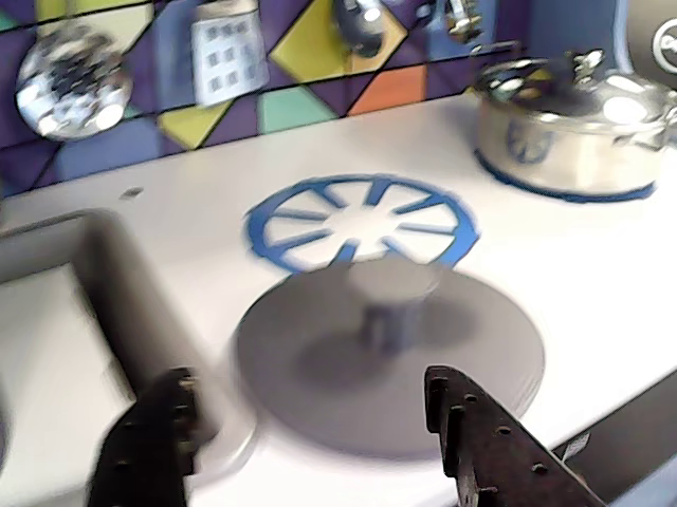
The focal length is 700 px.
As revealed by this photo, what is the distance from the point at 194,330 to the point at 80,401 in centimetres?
4.1

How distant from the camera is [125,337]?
228 millimetres

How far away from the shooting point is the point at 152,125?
350 mm

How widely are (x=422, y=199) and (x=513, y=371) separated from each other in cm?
12.1

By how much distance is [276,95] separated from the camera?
1.227ft

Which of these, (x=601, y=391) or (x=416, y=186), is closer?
(x=601, y=391)

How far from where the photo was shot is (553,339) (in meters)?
0.21

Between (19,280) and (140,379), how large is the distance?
10.1 cm

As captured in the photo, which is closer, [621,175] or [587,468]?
[587,468]

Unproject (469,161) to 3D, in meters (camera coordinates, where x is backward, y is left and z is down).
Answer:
(-0.345, -0.053, -0.044)

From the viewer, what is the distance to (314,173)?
0.33 m

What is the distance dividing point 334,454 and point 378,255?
0.10 meters

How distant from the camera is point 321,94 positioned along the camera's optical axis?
38.7cm

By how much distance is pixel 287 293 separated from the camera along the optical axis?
0.778 ft

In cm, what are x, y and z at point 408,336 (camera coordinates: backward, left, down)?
(-20.4, -1.3, 2.5)

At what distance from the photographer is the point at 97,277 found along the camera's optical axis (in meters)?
0.27

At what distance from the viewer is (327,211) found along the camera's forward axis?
0.966ft

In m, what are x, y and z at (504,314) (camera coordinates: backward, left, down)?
(-0.225, -0.046, 0.021)

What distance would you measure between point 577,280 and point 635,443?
0.266ft

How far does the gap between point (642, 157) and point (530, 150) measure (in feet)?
0.16

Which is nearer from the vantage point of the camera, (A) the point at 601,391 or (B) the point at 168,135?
(A) the point at 601,391
